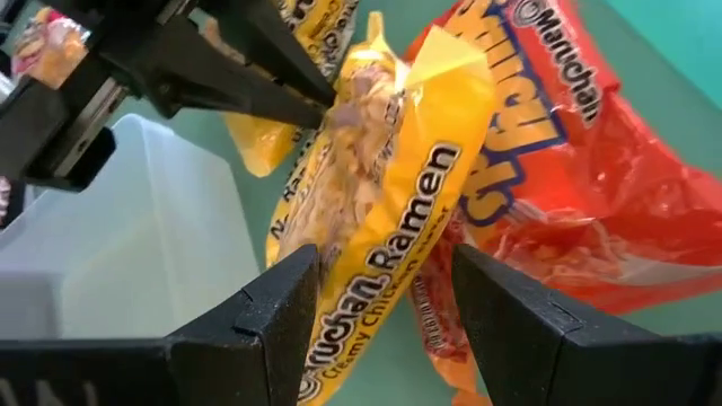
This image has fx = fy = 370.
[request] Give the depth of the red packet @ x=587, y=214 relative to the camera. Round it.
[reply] approx. 4 inches
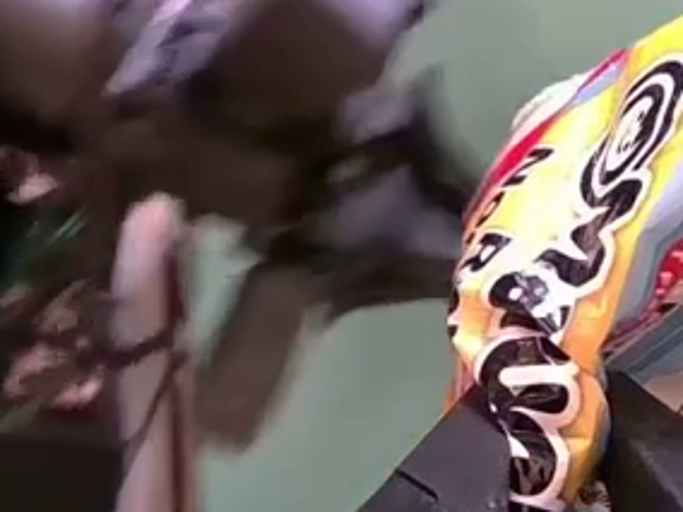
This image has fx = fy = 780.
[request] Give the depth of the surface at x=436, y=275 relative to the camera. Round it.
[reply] approx. 10 inches
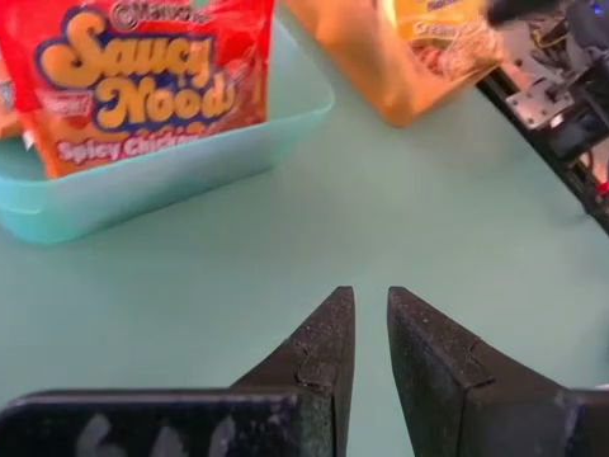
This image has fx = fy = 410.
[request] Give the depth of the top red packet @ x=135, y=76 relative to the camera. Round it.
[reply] approx. 8 inches
